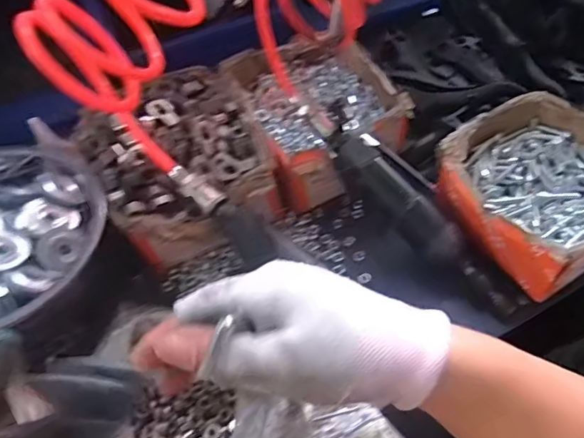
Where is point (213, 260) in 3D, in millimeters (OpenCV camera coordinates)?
(-68, 41, 473)

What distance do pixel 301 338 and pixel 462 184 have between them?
0.849 feet

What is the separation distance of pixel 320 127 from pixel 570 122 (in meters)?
0.237

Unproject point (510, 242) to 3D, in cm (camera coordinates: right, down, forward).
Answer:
(18.4, 1.9, 38.9)

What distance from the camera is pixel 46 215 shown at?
1.417 feet

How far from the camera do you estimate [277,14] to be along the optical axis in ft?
1.535

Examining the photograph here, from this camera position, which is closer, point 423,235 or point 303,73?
point 423,235

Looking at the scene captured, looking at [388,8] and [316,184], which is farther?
[388,8]

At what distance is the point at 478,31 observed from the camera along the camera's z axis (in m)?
0.629

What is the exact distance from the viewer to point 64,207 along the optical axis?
1.440 feet

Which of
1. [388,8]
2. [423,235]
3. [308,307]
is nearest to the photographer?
[308,307]

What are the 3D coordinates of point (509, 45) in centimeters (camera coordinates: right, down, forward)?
(26.3, -20.7, 58.4)

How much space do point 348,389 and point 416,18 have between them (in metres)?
0.601

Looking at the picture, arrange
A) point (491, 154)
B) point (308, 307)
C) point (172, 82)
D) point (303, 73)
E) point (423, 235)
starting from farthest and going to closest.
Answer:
point (303, 73) → point (172, 82) → point (491, 154) → point (423, 235) → point (308, 307)

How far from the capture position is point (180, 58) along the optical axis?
56.6 centimetres

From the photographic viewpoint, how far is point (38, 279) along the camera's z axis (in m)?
0.404

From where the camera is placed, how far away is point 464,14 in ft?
2.147

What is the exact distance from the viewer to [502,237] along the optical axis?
39.2 cm

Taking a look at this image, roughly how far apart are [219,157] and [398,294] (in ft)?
0.662

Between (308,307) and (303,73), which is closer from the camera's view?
(308,307)

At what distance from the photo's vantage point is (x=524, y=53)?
571 mm

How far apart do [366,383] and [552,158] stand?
36.4 cm

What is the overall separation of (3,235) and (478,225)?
0.371m
